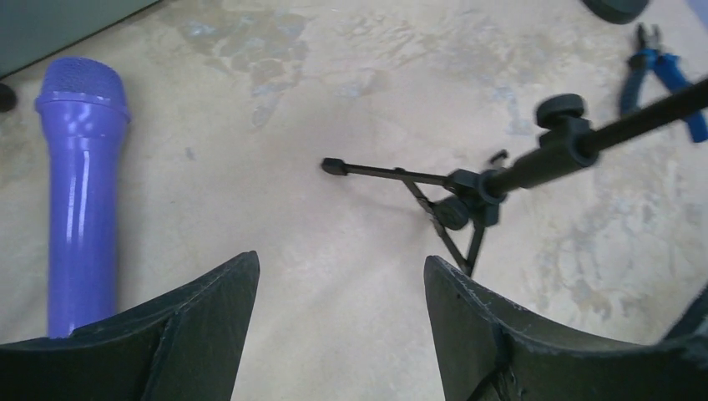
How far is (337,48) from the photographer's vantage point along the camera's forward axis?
0.324 meters

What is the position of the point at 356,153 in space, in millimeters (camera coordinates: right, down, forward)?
(-2, -41, 306)

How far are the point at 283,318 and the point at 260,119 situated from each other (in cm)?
15.6

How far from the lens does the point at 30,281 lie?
0.751 ft

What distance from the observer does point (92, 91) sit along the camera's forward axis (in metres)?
0.221

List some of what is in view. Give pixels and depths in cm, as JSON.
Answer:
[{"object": "blue-handled pliers", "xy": [669, 74], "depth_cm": 41.7}]

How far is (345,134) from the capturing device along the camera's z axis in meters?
0.307

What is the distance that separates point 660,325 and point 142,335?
1.475 ft

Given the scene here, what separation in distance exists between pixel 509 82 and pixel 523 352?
0.363m

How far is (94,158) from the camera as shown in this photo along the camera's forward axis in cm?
22.4

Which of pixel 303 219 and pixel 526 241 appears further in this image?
pixel 526 241

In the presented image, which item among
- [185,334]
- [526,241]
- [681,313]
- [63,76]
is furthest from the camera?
[681,313]

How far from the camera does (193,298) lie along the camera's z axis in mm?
93

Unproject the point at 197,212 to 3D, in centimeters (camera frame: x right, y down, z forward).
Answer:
(-11.8, 0.8, 26.4)

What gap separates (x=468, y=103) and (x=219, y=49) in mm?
230

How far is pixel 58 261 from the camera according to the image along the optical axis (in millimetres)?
208

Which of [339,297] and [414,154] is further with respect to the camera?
[414,154]

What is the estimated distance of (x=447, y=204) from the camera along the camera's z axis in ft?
0.742
